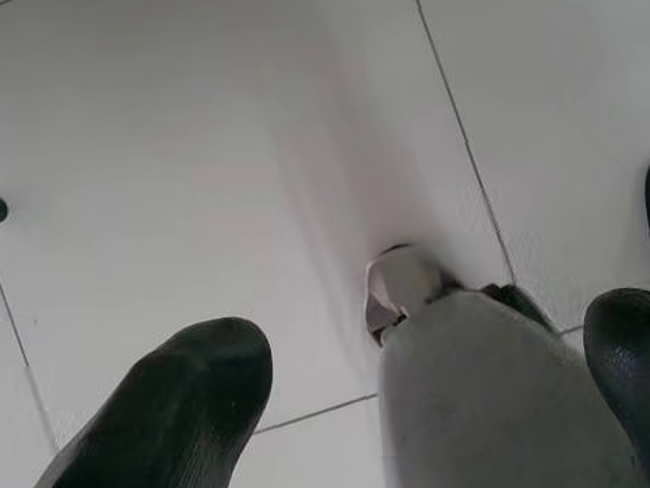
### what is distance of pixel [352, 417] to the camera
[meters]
~0.631 meters

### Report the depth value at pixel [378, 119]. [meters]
~0.601 meters

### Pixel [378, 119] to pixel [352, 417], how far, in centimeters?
~32.8 centimeters

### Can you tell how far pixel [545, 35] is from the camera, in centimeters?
~57.3 centimeters

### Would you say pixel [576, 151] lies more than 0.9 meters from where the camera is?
No

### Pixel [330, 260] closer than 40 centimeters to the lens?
No

